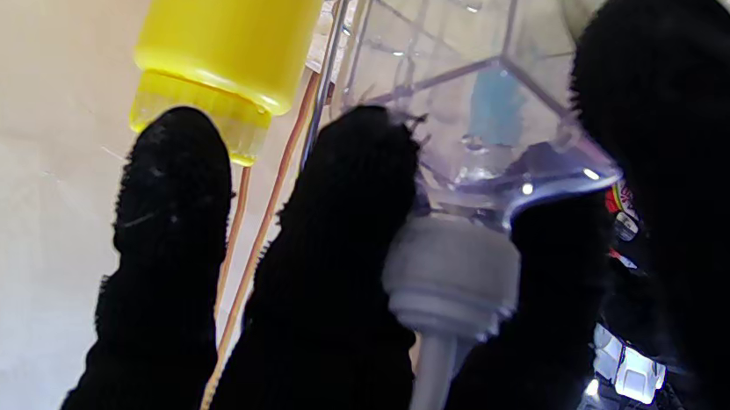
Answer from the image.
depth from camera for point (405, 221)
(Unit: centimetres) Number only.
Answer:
9.2
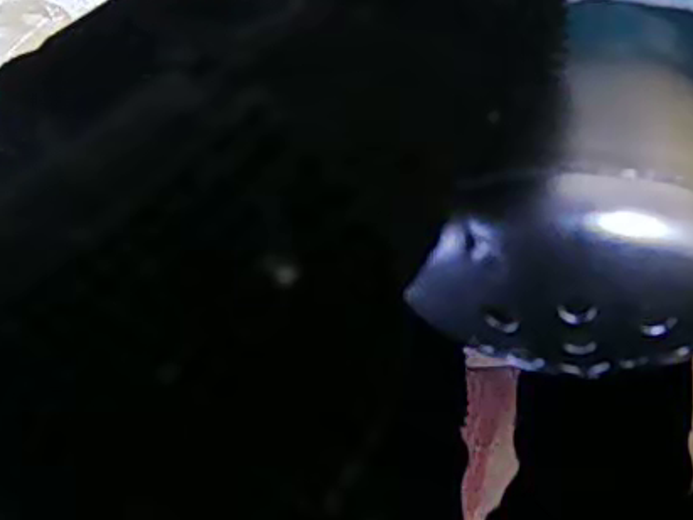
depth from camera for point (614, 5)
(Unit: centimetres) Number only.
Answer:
10.5
